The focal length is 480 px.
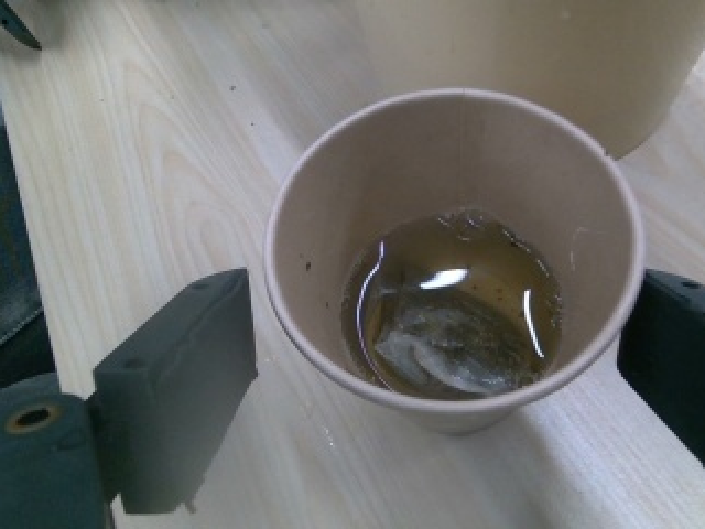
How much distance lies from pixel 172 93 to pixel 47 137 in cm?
6.9

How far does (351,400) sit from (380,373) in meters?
0.062

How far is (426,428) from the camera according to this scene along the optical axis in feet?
0.507

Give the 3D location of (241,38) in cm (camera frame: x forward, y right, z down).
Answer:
(27.7, -6.2, -12.8)

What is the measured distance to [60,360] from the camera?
0.642ft

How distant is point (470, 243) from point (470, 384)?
35mm

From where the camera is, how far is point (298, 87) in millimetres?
246

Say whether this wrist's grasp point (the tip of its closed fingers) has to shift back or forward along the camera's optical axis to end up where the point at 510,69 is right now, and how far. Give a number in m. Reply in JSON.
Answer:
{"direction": "forward", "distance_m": 0.033}

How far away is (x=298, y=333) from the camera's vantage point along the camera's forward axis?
3.01 inches

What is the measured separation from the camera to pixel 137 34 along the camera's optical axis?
29.8cm

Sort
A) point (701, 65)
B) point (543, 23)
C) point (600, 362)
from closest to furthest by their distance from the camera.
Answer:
point (543, 23), point (600, 362), point (701, 65)

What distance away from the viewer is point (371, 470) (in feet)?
0.499

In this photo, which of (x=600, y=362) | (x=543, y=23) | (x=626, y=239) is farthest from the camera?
(x=600, y=362)

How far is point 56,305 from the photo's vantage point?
20.9cm

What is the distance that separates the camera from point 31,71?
11.74 inches

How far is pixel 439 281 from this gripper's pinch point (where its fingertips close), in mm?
5

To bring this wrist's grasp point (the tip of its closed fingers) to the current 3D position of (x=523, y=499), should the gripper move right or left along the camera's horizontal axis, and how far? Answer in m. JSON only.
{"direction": "right", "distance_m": 0.033}

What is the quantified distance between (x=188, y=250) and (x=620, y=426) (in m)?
0.176

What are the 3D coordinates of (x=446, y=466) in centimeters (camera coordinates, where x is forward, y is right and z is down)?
(14.8, 3.0, 6.3)

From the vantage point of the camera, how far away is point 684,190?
17.5 cm

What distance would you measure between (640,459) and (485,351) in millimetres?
77

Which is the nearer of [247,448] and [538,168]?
[538,168]

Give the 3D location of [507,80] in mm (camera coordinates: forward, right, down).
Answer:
(148, 50, -59)

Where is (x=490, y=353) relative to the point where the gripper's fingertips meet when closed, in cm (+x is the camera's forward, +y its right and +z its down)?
(-1.2, 1.1, 1.3)

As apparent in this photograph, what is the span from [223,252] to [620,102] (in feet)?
0.528

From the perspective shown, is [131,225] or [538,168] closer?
[538,168]

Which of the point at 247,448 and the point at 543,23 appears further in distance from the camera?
the point at 247,448
